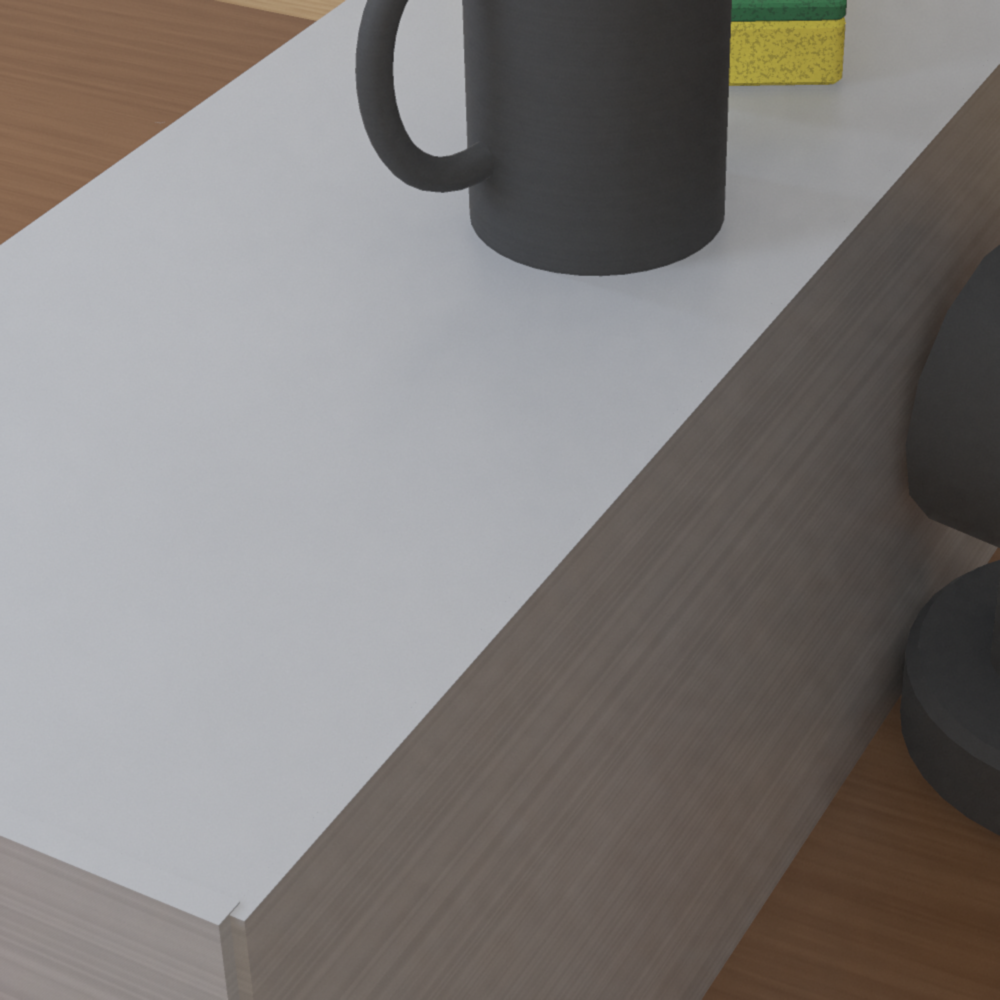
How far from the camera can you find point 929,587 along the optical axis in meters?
0.88

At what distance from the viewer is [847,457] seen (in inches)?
29.51

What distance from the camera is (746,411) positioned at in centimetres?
65.8

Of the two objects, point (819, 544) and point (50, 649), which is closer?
point (50, 649)

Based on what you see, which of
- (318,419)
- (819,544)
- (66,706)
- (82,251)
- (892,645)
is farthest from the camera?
(892,645)

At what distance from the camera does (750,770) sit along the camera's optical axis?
74.9 cm

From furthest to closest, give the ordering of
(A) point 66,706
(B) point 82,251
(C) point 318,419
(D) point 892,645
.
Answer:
1. (D) point 892,645
2. (B) point 82,251
3. (C) point 318,419
4. (A) point 66,706

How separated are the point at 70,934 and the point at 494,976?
5.30 inches

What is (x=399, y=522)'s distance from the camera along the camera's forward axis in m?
0.59

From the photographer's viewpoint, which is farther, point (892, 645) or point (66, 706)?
point (892, 645)

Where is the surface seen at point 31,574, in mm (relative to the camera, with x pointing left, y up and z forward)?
(109, -17, 574)

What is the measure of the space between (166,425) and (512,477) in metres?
0.09

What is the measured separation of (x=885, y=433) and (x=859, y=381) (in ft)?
0.14

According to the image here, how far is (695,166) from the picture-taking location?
670 millimetres

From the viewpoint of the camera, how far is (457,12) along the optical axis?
0.82 m

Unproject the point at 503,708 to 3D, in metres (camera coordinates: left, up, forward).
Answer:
(-0.001, -0.048, 0.567)

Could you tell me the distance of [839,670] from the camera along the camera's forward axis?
80.6cm

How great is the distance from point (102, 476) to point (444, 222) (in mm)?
147

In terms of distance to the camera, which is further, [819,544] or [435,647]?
[819,544]

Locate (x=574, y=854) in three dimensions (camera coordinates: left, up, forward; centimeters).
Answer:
(-1.9, -9.1, 63.5)

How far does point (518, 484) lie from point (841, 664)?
24.0 cm

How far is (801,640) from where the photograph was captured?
759 mm

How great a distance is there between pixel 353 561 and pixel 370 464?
1.55 inches
